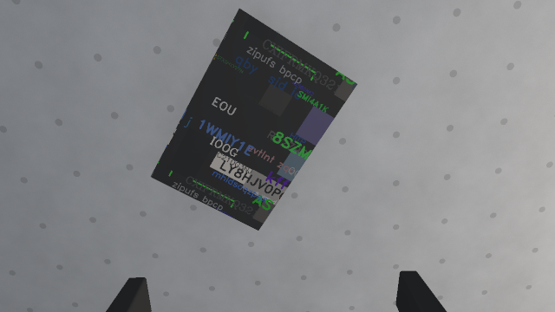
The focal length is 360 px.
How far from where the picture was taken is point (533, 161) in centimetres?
37.8

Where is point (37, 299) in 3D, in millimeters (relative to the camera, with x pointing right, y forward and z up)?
(-283, 420, -170)

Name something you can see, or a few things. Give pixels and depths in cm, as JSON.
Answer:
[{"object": "book", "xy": [251, 122], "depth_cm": 33.6}]

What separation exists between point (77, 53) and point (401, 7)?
29.6 centimetres

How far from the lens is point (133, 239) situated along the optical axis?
1.298 feet

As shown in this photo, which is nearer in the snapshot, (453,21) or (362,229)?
(453,21)

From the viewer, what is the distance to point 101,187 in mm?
372

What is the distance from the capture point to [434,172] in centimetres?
37.9

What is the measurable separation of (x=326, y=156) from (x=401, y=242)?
141 millimetres

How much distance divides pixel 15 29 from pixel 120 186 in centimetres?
16.9

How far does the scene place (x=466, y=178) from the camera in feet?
1.257

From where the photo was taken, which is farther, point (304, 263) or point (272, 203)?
point (304, 263)

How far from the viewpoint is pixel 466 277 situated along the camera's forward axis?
43.1 centimetres

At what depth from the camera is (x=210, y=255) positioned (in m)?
0.407

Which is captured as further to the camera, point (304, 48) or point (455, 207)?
point (455, 207)

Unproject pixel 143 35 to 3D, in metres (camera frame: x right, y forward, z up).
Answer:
(-0.121, 0.320, 0.109)

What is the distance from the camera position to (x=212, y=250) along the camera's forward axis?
404mm

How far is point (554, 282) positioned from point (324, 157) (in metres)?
0.338
